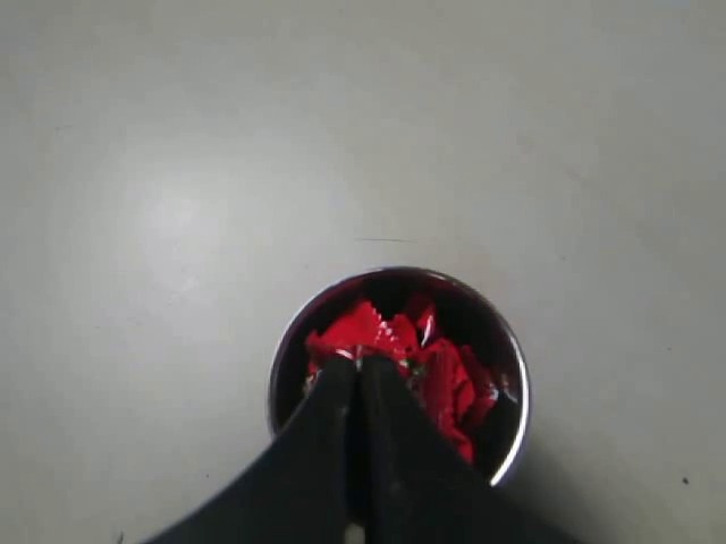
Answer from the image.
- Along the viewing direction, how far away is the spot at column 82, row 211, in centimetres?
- Maybe 28.6 centimetres.
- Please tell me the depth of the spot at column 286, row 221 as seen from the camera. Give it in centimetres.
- 27.1 centimetres.
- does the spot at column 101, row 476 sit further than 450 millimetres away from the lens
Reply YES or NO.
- NO
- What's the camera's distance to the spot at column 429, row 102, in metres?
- Around 0.306 metres.
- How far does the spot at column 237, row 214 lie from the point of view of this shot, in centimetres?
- Close to 27.6 centimetres.
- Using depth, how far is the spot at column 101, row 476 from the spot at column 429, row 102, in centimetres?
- 23.4 centimetres
